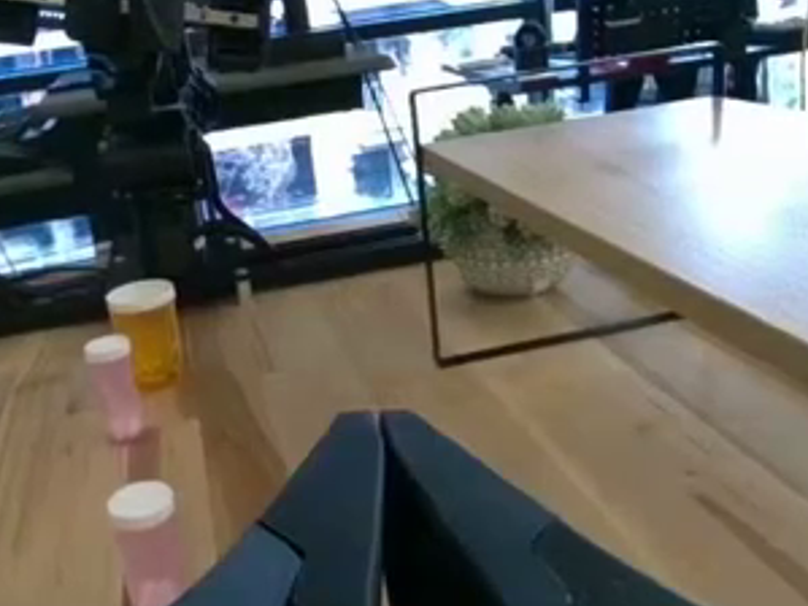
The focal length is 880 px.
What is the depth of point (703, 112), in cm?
52.3
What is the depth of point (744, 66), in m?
2.735
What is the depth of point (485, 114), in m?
0.646
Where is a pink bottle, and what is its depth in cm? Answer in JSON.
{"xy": [109, 350], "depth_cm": 52.0}
